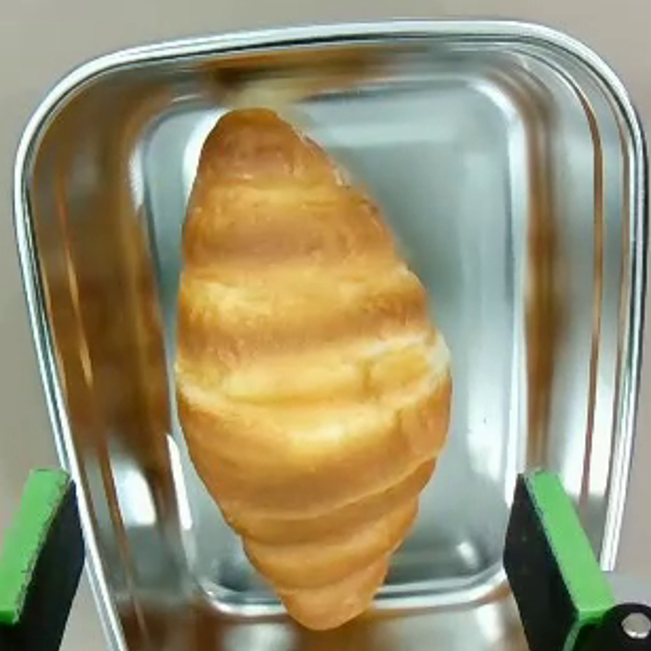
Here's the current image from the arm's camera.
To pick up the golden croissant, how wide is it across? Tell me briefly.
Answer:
It's about 0.066 m across.
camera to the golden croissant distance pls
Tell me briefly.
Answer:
Looks like 0.167 m.
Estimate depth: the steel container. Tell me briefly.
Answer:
Maybe 0.155 m.
